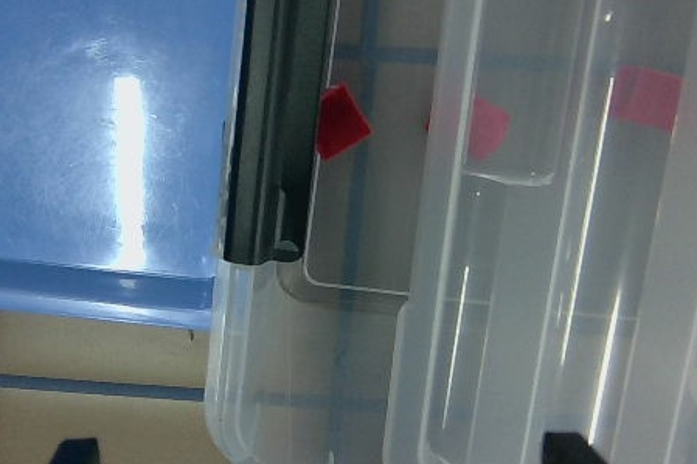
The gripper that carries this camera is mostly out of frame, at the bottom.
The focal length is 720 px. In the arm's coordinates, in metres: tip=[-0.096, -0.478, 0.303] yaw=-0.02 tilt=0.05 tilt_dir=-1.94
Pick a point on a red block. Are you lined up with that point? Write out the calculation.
Red block: at (342, 123)
Where the gripper would land: (291, 205)
Offset right in the image ≈ 0.028 m
Offset up in the image ≈ 0.056 m
Image right, in the arm's axes = (cos(yaw), sin(yaw)) = (cos(-0.02), sin(-0.02)) = (1.000, -0.020)
Image up, in the arm's axes = (-sin(yaw), cos(yaw)) = (0.020, 1.000)
Move = offset right × image right + offset up × image up = 0.028 × (1.000, -0.020) + 0.056 × (0.020, 1.000) = (0.029, 0.055) m
Goal = tip + move = (-0.096, -0.478) + (0.029, 0.055) = (-0.067, -0.423) m
Length of the move = √(0.029² + 0.055²) = 0.062 m
Lined up (within 0.02 m)? 0.062 ≥ 0.02, so no
